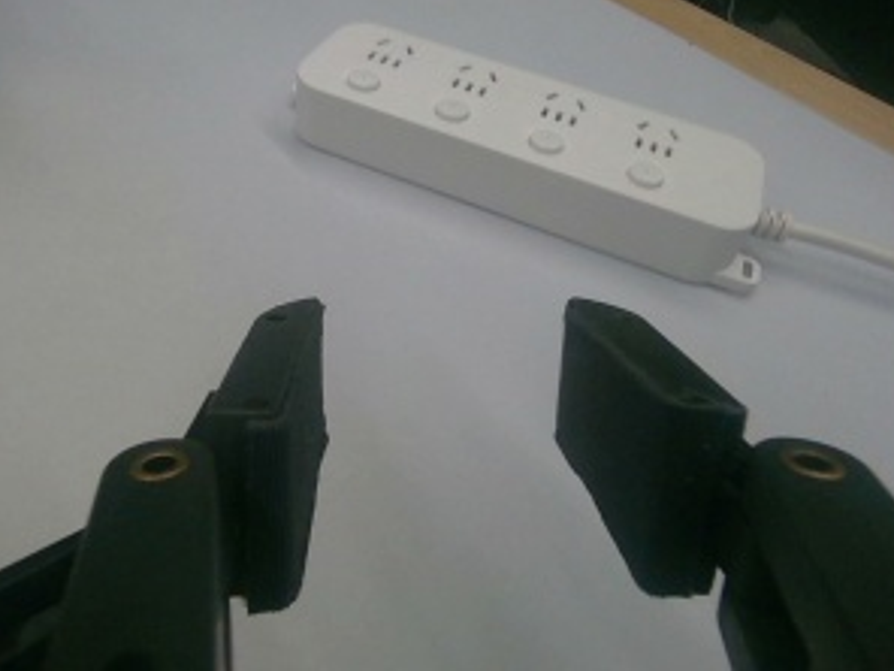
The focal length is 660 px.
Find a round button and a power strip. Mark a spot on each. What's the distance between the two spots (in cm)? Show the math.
Round button: pixel (548, 143), depth: about 26.8 cm
Power strip: pixel (599, 170), depth: about 26.2 cm
Offset in the image plane: about 2.3 cm
Depth offset = 26.8 - 26.2 = 0.6 cm
Straight-line distance = sqrt(offset in the image plane^2 + depth offset^2) = sqrt(2.3^2 + 0.6^2) = 2.4 cm
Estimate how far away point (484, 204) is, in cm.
28.3
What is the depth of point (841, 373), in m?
0.249
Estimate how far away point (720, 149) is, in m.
0.280
